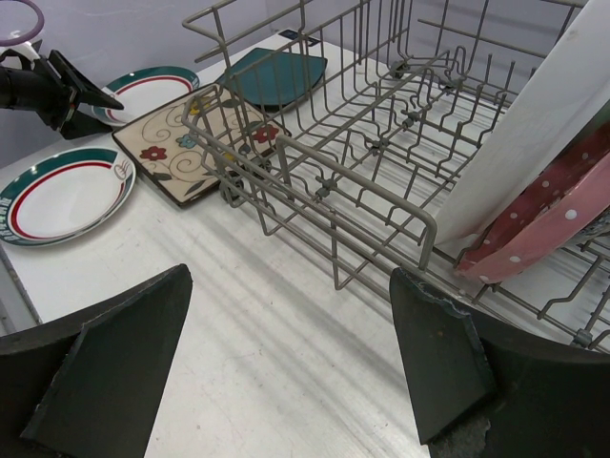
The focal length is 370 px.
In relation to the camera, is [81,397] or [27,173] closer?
[81,397]

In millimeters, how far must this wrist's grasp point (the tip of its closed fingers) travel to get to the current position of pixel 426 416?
69

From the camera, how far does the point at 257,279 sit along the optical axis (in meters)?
0.438

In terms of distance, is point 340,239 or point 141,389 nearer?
point 141,389

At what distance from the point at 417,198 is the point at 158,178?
0.362m

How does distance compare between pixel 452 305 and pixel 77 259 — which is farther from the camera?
pixel 77 259

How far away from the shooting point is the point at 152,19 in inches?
27.91

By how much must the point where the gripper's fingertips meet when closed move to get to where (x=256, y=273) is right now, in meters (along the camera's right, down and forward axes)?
(-0.051, 0.029, 0.294)

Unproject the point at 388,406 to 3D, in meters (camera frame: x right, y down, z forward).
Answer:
(0.076, 0.157, 0.339)

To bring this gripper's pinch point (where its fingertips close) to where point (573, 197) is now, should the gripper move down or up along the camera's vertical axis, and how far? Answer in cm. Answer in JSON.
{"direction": "up", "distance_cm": 4.1}

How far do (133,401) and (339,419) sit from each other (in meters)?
0.277

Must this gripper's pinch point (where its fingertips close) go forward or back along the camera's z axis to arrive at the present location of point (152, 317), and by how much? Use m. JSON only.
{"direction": "back", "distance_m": 0.038}

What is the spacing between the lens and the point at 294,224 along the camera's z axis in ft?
1.585

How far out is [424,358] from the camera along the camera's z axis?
11.1 centimetres

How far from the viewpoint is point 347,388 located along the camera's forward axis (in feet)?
1.155

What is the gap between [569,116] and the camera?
208 millimetres

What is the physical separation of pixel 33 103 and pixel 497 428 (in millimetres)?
679

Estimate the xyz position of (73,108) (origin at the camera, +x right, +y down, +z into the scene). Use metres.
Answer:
(-0.361, -0.197, 0.575)

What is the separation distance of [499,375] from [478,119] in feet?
1.863

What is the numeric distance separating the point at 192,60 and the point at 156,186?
0.398 m

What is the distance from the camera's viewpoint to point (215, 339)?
1.295ft

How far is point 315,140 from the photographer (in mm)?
591

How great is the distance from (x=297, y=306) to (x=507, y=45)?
1.595 feet

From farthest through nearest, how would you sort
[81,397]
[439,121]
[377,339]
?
[439,121]
[377,339]
[81,397]

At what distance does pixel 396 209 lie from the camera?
0.471 metres

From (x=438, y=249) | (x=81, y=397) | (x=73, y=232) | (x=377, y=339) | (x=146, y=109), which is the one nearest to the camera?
(x=81, y=397)

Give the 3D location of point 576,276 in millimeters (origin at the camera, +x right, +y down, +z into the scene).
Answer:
(288, 44, 392)
